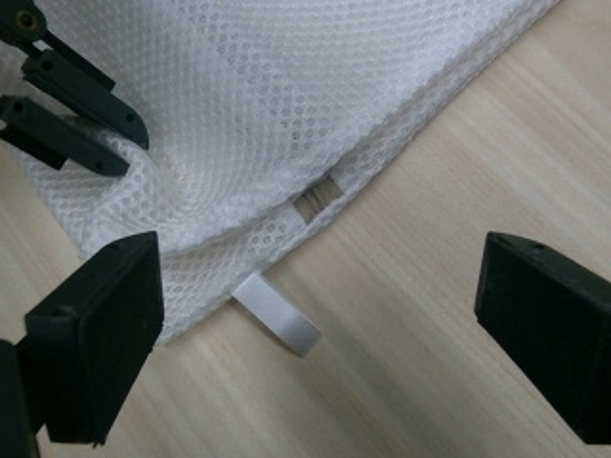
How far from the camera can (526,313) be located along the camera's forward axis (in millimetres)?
79

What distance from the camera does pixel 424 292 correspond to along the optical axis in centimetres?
13.6

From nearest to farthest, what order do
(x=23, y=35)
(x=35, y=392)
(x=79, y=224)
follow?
(x=35, y=392) → (x=23, y=35) → (x=79, y=224)

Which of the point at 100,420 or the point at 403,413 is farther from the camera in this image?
the point at 403,413

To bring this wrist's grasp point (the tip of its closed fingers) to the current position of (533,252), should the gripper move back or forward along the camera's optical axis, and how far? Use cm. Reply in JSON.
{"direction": "back", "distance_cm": 3.2}

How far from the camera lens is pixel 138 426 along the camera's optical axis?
0.439 feet

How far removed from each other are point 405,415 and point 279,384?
0.132 feet

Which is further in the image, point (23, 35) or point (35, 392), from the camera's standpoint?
point (23, 35)

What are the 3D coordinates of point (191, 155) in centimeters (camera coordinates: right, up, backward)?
(-4.1, 2.6, -14.6)

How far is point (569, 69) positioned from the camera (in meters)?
0.147

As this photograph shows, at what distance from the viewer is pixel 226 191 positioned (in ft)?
0.460

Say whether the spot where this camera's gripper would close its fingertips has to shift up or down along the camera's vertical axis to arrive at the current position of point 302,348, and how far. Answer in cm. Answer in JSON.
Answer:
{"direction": "down", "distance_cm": 3.2}

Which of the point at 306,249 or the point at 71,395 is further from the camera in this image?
the point at 306,249

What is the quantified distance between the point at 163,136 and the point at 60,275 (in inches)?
2.48

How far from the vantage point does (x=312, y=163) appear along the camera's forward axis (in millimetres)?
136

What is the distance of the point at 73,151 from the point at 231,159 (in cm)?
5.0

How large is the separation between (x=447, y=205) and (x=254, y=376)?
8.5cm

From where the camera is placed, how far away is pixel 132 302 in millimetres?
74

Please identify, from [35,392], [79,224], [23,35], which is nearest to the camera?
[35,392]

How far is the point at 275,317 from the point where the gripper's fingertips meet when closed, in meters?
0.035

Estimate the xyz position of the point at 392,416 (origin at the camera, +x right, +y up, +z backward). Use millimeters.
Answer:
(27, -58, -130)

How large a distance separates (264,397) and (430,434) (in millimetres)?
52

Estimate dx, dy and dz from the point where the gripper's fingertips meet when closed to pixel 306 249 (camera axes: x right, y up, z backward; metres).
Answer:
(-0.003, 0.000, -0.029)

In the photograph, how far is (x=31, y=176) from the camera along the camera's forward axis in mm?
150

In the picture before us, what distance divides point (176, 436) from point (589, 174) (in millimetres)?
160

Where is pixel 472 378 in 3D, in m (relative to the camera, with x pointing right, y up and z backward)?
(0.051, -0.046, -0.131)

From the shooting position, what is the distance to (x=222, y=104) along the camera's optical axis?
0.471ft
